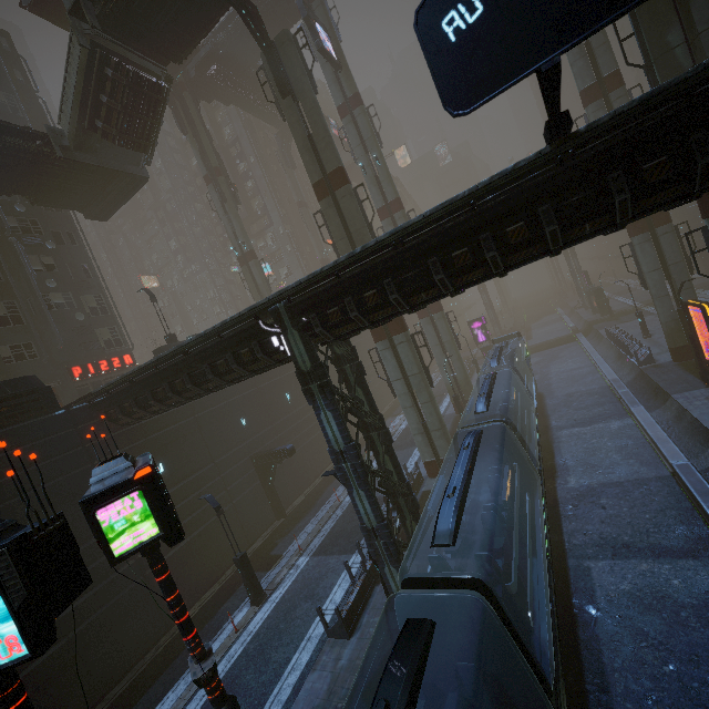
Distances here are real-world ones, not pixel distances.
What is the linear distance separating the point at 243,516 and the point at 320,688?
13190 mm

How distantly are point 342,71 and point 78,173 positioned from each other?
2121cm

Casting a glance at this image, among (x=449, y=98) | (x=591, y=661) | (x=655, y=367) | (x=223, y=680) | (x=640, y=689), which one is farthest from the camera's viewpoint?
(x=655, y=367)

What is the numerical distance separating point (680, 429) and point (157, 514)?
23.7 m

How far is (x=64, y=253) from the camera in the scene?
1162 inches

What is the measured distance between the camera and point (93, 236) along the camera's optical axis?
76.9m

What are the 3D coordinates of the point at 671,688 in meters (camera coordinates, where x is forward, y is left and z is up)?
(8.91, -7.97, -8.39)

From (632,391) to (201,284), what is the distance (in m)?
65.0

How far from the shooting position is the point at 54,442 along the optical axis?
1596cm

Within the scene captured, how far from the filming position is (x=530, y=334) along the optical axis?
197ft

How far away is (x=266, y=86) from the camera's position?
42.2 meters

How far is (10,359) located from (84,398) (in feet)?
45.1

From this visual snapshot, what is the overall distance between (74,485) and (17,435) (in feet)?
10.4

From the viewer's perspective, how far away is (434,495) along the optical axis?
11297 millimetres

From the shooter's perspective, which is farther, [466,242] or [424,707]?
[466,242]

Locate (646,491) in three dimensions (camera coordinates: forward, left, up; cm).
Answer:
(1560, -1285, -602)

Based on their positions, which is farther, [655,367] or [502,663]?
[655,367]

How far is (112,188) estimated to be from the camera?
80.6ft

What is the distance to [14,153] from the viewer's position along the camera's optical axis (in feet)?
64.0

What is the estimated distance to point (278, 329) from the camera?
12.5 m

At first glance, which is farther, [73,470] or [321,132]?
[321,132]

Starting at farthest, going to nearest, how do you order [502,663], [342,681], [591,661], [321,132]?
[321,132] → [342,681] → [591,661] → [502,663]

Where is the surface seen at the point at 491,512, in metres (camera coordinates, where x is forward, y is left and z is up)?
(9.73, -3.76, -4.33)
